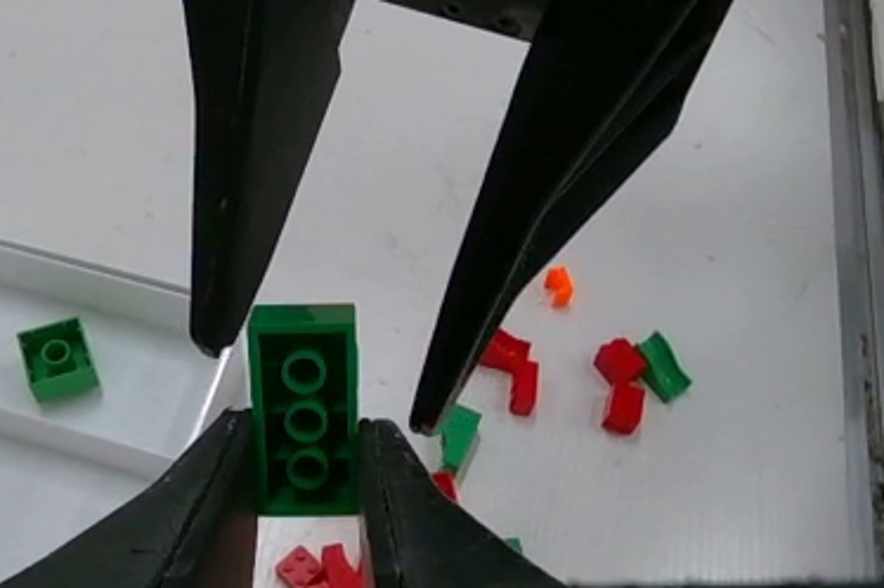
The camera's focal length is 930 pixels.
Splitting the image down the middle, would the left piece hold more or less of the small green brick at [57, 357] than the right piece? more
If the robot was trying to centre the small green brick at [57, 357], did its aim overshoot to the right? yes
